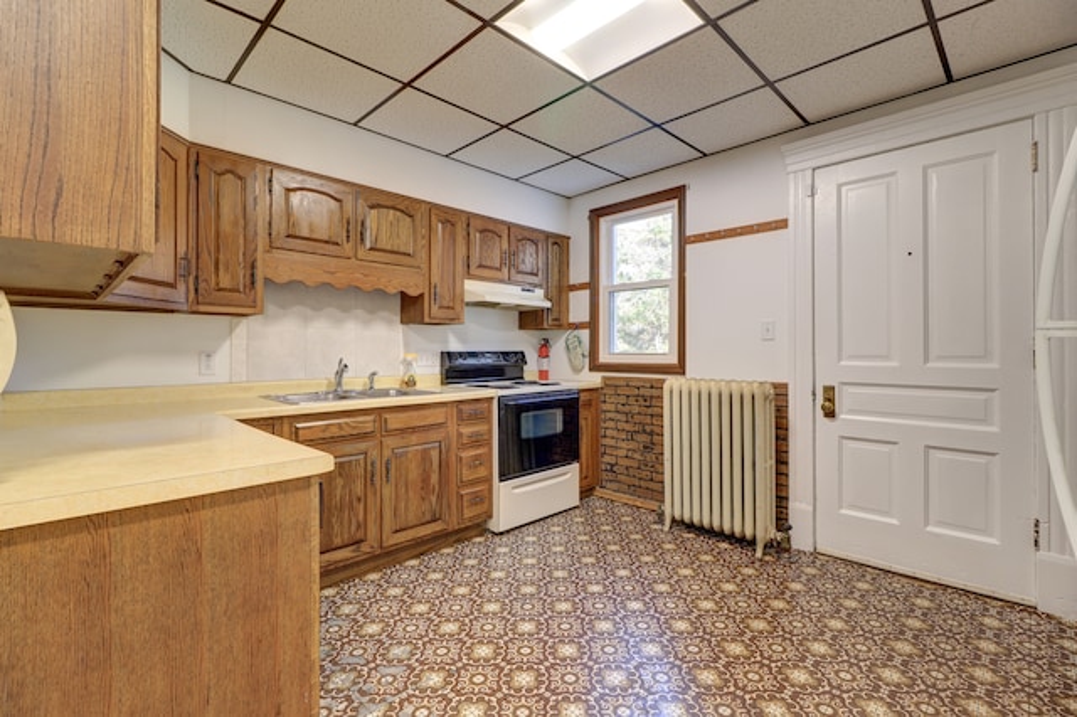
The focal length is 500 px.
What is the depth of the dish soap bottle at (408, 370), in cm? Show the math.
Opposite edges: (408, 353), (408, 388)
True span: about 23.1 cm
Apparent span = 388 - 353 = 35 px
Distance = focal length * true span / apparent span = 500 * 23.1 / 35 = 330.0 cm
